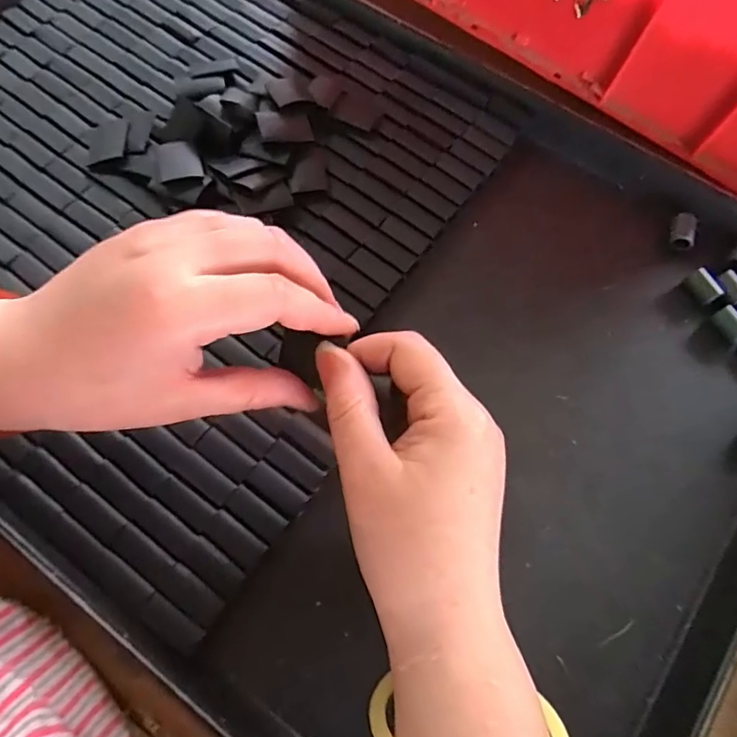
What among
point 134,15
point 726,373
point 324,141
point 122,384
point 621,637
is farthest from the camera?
point 134,15

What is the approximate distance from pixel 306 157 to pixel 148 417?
0.655 feet

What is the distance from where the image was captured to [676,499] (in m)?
0.295

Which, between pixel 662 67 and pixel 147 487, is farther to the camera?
pixel 662 67

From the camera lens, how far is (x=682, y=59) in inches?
12.90

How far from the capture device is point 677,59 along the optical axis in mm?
329

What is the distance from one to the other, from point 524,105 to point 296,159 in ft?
0.510

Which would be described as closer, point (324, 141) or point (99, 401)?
point (99, 401)

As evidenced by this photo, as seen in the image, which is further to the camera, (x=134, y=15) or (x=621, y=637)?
(x=134, y=15)

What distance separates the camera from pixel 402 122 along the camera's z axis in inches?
14.27

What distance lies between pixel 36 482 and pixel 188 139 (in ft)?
0.703

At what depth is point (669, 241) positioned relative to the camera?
0.343m

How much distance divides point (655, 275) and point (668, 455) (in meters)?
0.115

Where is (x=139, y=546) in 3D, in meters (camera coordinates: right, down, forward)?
(-0.112, 0.088, 0.267)

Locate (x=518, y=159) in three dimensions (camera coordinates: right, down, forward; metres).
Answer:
(0.099, -0.138, 0.359)

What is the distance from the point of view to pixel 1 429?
0.705 feet

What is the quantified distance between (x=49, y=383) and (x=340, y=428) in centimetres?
10.7

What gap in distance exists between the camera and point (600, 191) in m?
0.360

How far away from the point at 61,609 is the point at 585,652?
269 mm

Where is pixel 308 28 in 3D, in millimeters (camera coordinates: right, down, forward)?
(-43, -244, 390)

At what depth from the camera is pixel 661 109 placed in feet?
1.164

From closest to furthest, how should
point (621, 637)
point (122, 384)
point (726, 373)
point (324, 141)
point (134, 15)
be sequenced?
point (122, 384) < point (621, 637) < point (726, 373) < point (324, 141) < point (134, 15)

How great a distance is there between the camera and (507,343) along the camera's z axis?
1.049 ft
